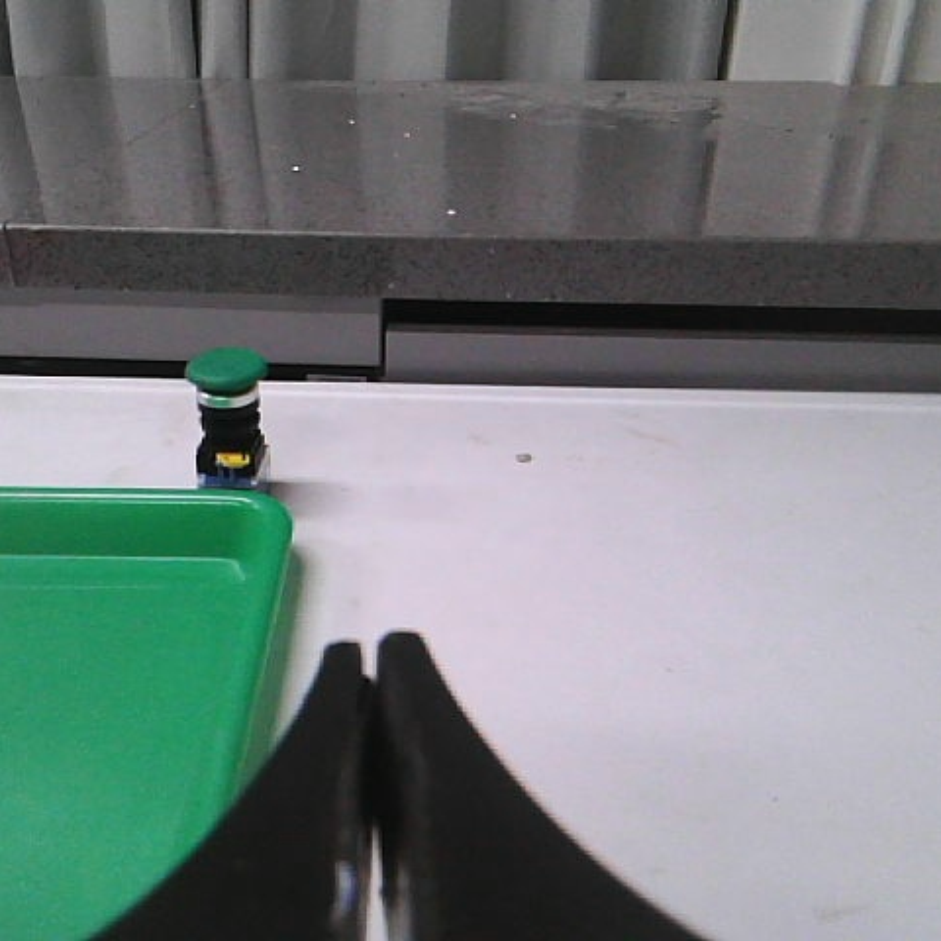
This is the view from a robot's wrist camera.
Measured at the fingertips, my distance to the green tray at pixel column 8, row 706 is 11.4 in.
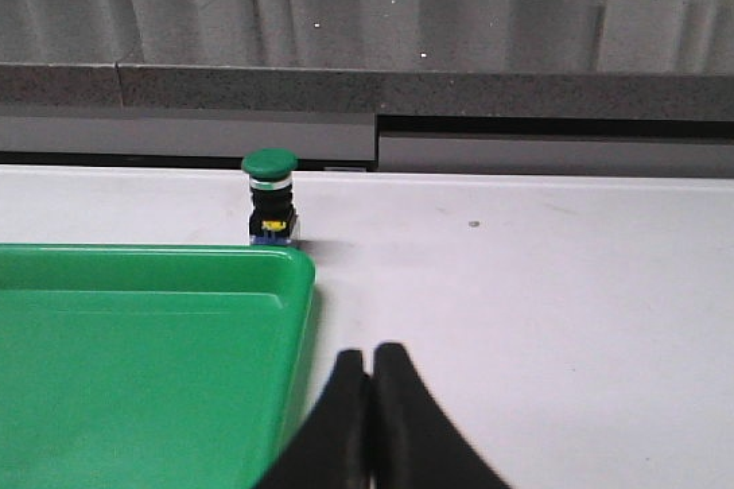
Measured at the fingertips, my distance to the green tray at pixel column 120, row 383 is 11.6 in.
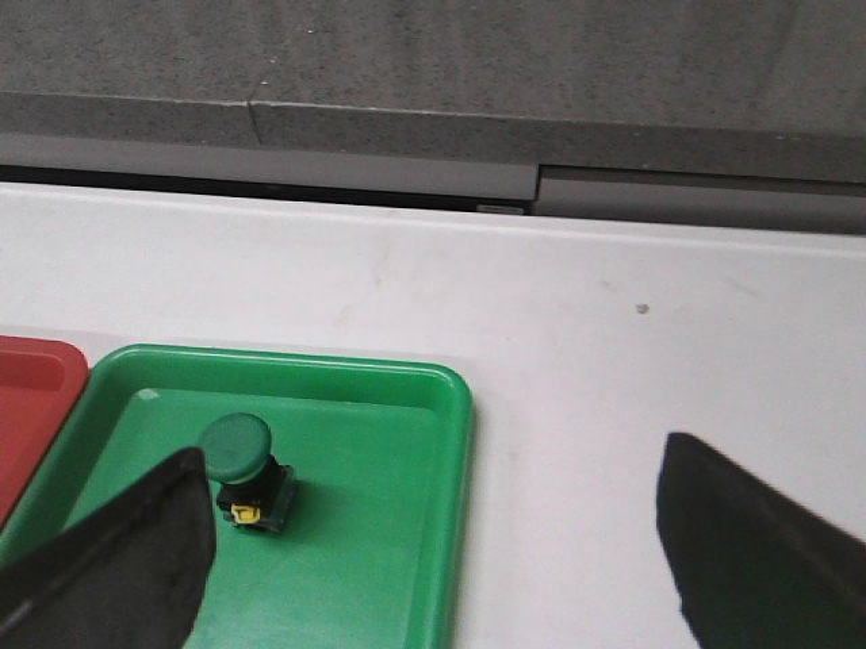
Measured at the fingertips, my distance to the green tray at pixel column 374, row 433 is 12.3 in.
